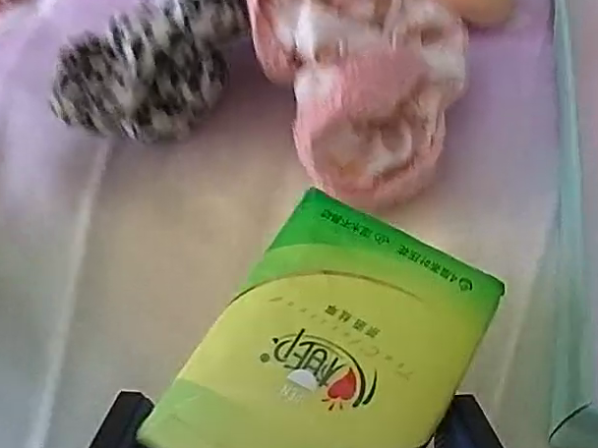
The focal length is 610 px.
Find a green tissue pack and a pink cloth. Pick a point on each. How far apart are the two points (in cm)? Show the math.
Green tissue pack: pixel (308, 402), depth ~ 10.4 cm
Pink cloth: pixel (368, 51), depth ~ 16.6 cm
Offset in the image plane ~ 8.5 cm
Depth offset = 16.6 - 10.4 = 6.2 cm
Straight-line distance = sqrt(offset in the image plane**2 + depth offset**2) = sqrt(8.5**2 + 6.2**2) = 10.5 cm
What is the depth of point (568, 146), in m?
0.16
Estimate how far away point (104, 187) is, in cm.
19.1
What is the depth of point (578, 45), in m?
0.21
